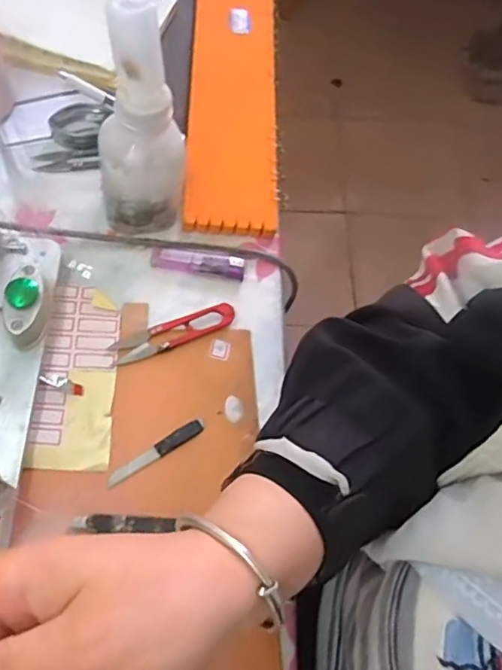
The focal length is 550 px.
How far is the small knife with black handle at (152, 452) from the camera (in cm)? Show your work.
Opposite edges: (108, 482), (203, 422)
Real size ≈ 8.0 cm
Size in pixels = sqrt((203 - 108)^2 + (482 - 422)^2) = 112 px
Distance from the camera = focal length * real size / size in pixels = 550 * 8.0 / 112 = 39.3 cm
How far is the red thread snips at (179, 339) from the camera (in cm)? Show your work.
Opposite edges: (118, 357), (234, 315)
Real size ≈ 9.6 cm
Size in pixels = sqrt((234 - 118)^2 + (357 - 315)^2) = 123 px
Distance from the camera = focal length * real size / size in pixels = 550 * 9.6 / 123 = 42.9 cm
